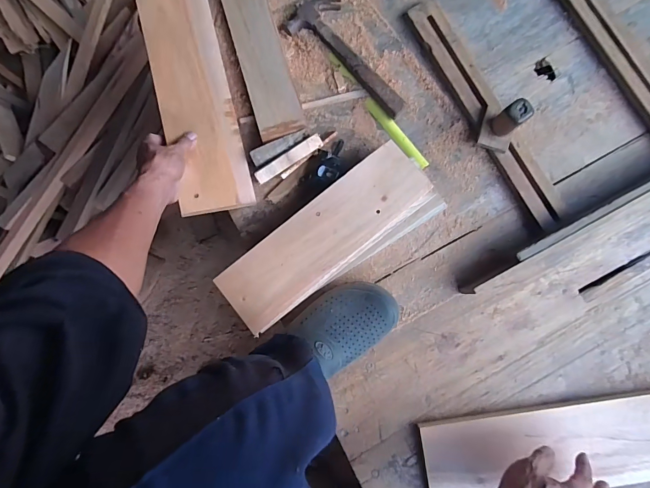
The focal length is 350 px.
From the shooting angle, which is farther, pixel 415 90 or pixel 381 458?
pixel 415 90

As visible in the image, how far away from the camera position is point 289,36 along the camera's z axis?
0.627 meters

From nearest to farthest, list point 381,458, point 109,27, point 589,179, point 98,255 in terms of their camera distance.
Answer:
point 98,255 < point 381,458 < point 589,179 < point 109,27

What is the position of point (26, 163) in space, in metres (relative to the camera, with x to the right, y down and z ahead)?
(-0.981, -0.266, 1.159)

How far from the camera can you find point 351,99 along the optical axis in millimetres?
621

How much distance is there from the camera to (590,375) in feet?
1.851

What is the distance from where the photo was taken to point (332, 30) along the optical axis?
0.623 m

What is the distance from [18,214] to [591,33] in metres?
1.514

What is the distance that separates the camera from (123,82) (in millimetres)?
1036

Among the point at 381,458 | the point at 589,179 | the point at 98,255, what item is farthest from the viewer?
the point at 589,179

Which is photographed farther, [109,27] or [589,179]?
[109,27]

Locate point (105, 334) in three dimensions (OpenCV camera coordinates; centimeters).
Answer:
(-14.7, 6.1, 23.9)

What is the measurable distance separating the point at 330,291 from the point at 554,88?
1.810 feet

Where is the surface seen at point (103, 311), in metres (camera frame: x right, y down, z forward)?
(-0.161, 0.049, 0.259)

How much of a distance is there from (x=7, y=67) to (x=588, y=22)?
1.976 m

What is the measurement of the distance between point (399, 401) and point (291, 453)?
43.0 centimetres

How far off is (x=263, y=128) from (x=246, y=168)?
73 millimetres

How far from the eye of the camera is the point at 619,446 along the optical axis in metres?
0.533

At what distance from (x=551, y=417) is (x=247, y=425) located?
0.566 meters

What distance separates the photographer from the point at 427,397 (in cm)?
55.9

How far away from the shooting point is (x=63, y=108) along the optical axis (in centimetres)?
112.7

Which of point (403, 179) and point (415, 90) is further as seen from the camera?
point (415, 90)

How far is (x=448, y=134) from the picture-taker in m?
0.616
